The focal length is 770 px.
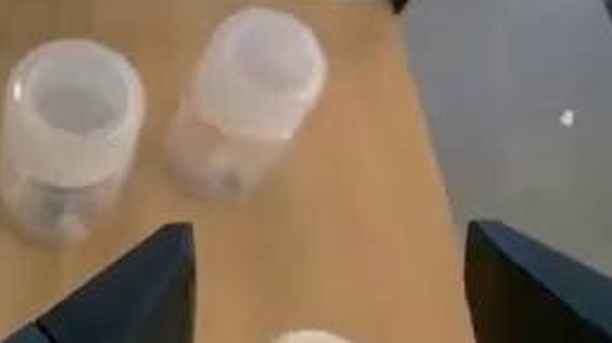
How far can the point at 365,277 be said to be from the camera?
248mm

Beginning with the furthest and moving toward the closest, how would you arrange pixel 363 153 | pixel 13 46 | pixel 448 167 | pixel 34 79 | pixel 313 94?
pixel 448 167, pixel 363 153, pixel 13 46, pixel 313 94, pixel 34 79

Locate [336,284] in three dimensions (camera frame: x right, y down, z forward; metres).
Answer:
(0.009, 0.035, 0.244)

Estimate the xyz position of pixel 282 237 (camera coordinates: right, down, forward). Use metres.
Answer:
(-0.008, 0.020, 0.244)

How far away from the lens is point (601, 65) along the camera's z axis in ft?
5.66

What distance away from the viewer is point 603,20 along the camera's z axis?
5.875ft

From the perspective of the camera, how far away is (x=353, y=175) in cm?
26.2

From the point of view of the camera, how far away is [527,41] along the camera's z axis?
1.68 m

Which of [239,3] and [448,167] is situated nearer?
[239,3]

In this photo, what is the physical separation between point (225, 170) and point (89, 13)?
7.6 cm

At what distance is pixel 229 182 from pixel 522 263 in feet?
0.48

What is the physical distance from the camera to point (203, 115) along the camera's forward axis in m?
0.21

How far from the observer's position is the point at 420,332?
0.25 metres

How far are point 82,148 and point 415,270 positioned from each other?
120mm

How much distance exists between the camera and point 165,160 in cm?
24.0

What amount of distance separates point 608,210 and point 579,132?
0.564ft

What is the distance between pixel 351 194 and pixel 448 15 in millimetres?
1443

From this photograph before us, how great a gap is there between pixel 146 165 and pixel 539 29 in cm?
160.4

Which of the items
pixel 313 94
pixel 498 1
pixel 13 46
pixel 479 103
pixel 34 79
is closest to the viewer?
pixel 34 79

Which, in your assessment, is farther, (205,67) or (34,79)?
(205,67)

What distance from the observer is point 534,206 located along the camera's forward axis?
149.6cm

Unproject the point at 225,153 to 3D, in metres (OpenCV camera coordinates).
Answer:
(-0.023, -0.005, 0.217)
